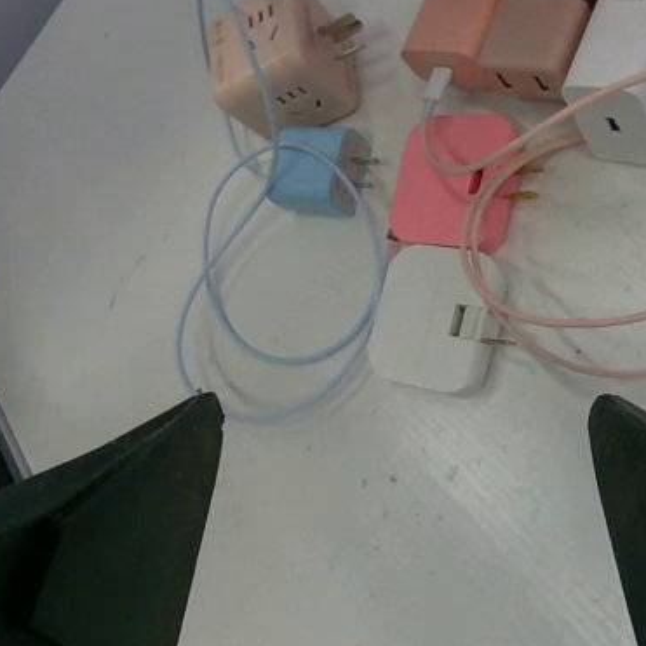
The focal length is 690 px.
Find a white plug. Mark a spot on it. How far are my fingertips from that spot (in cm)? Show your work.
Where the fingertips would meet: at (404, 412), depth ≈ 14.9 cm
White plug: at (434, 336), depth ≈ 30.4 cm
Ahead = object depth − fingertip depth = 30.4 − 14.9 = 15.5 cm
Right of the fingertips ≈ 1.2 cm
Down from the fingertips ≈ -1.5 cm
Total distance = √(ahead² + right² + down²) = √(15.5² + 1.2² + (-1.5)²) = 15.6 cm
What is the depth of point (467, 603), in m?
0.286
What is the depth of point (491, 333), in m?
0.297
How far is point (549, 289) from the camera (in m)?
0.301
